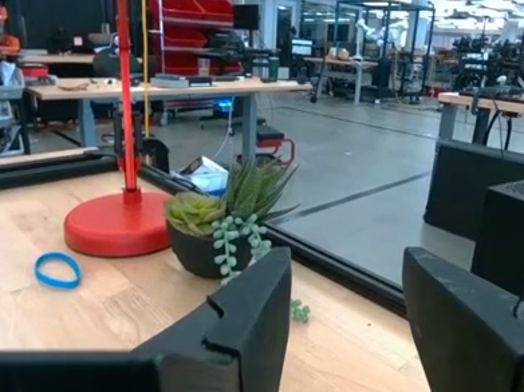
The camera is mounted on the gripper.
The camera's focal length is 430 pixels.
The plant at (192, 209) is to the right of the end effector, true?
(1) No
(2) Yes
Answer:
1
How much more forward travel do the fingers need to be level with the plant at (192, 209)?
(1) 30.1 cm
(2) 44.8 cm
Answer:
1
